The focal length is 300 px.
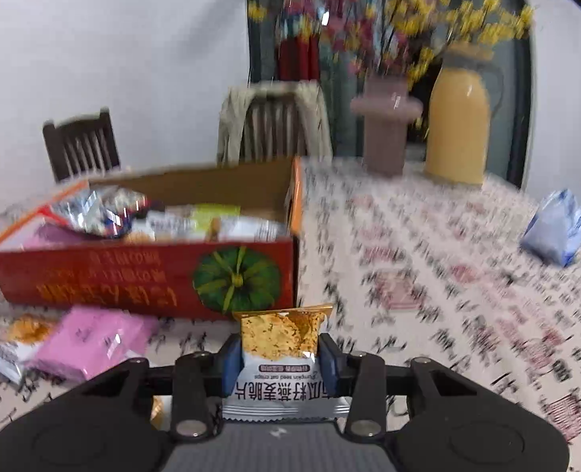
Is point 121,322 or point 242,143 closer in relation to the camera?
point 121,322

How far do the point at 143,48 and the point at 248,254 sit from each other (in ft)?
6.051

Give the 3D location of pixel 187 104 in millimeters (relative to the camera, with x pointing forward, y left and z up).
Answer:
(1709, 651, 870)

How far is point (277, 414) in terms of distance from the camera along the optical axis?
0.107 metres

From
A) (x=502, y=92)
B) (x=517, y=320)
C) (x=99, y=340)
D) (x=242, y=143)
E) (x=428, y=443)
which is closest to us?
(x=428, y=443)

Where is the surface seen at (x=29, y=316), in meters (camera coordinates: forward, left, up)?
(0.195, 0.252, -0.068)

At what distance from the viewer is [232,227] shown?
0.227 m

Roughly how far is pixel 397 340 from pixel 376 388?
12.9cm

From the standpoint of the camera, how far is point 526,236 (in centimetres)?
30.4

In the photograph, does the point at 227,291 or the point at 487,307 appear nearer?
the point at 227,291

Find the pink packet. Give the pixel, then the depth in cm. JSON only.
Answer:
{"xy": [95, 342], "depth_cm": 15.5}

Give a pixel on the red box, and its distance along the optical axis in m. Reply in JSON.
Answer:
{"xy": [119, 275], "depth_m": 0.183}

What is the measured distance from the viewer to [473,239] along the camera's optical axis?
12.84 inches

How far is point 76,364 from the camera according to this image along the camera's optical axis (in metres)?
0.135

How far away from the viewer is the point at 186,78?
163.9 centimetres

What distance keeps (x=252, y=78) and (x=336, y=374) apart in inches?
80.42

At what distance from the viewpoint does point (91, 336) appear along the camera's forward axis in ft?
0.522

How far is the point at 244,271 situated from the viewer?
0.180 meters

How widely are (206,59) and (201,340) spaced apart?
6.434ft

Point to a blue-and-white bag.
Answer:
(556, 231)
